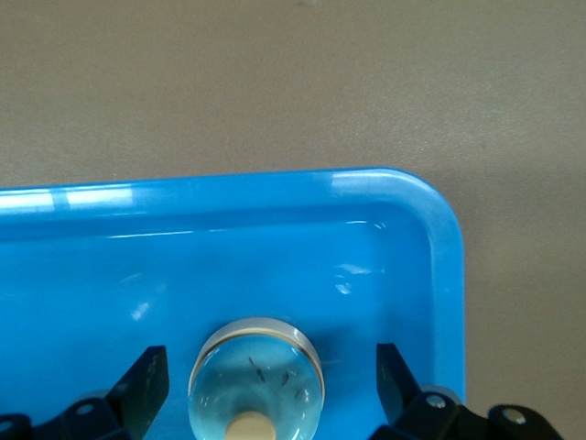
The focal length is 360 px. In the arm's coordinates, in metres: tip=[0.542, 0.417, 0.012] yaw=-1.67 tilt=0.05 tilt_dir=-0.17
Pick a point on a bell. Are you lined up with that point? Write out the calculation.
Bell: pixel (257, 386)
Going straight down, the gripper lands at: (271, 350)
Error right in the picture ≈ -0.005 m
Error up in the picture ≈ -0.006 m
Picture right, in the arm's axes = (cos(yaw), sin(yaw)) = (cos(-1.67), sin(-1.67)) = (-0.099, -0.995)
Picture up, in the arm's axes = (-sin(yaw), cos(yaw)) = (0.995, -0.099)
Move = error right × picture right + error up × picture up = -0.005 × (-0.099, -0.995) + (-0.006) × (0.995, -0.099) = (-0.005, 0.006) m
Target = tip + move = (0.542, 0.417) + (-0.005, 0.006) = (0.537, 0.423) m
Distance to move = √((-0.005)² + 0.006²) = 0.008 m
Lined up (within 0.02 m)? 0.008 < 0.02, so yes
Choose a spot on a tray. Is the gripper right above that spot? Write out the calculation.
Tray: pixel (444, 266)
Going straight down, the gripper lands at: (271, 350)
Error right in the picture ≈ 0.073 m
Error up in the picture ≈ 0.041 m
Picture right, in the arm's axes = (cos(yaw), sin(yaw)) = (cos(-1.67), sin(-1.67)) = (-0.099, -0.995)
Picture up, in the arm's axes = (-sin(yaw), cos(yaw)) = (0.995, -0.099)
Move = error right × picture right + error up × picture up = 0.073 × (-0.099, -0.995) + 0.041 × (0.995, -0.099) = (0.034, -0.077) m
Target = tip + move = (0.542, 0.417) + (0.034, -0.077) = (0.576, 0.340) m
Distance to move = √(0.034² + (-0.077)²) = 0.084 m
Lined up (within 0.02 m)? 0.084 ≥ 0.02, so no
